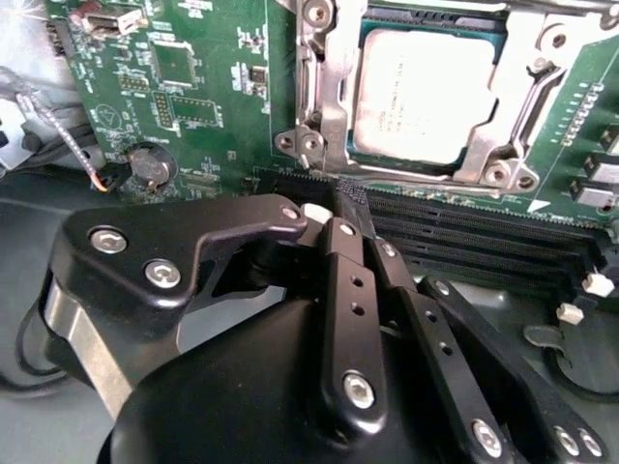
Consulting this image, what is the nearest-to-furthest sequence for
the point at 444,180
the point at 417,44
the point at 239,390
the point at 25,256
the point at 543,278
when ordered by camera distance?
1. the point at 239,390
2. the point at 417,44
3. the point at 444,180
4. the point at 543,278
5. the point at 25,256

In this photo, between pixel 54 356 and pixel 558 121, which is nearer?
pixel 54 356

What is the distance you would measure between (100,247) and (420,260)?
14.6 centimetres

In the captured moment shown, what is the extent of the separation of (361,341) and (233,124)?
115 millimetres

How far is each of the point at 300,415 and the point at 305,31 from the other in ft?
0.365

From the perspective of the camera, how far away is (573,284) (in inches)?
6.11

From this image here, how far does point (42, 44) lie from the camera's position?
0.173m

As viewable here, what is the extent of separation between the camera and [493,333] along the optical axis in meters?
0.110

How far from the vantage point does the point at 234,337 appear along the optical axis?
73 mm

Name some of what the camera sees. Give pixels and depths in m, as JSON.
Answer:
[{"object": "silver lever bar", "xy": [308, 68], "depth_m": 0.129}, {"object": "cpu cover", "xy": [517, 107], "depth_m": 0.121}]

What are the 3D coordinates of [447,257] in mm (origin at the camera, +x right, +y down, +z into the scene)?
(64, 13, 178)

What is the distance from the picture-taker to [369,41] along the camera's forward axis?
0.383ft

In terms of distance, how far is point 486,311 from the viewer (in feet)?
0.603

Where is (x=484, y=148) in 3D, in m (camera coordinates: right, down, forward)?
(0.061, -0.028, 0.132)

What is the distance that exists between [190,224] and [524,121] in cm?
11.1

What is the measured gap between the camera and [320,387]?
6.3cm

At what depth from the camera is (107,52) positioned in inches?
5.95

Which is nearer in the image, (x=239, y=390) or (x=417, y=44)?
(x=239, y=390)
